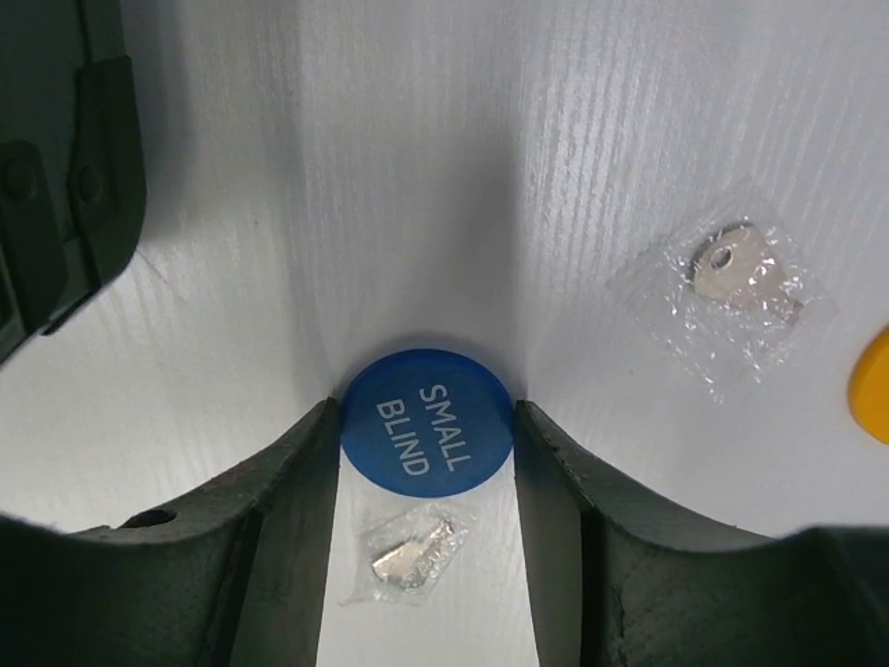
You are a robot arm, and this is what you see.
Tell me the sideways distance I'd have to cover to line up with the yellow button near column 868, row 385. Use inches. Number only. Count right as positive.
4.7
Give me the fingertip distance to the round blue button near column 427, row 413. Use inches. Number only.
0.3
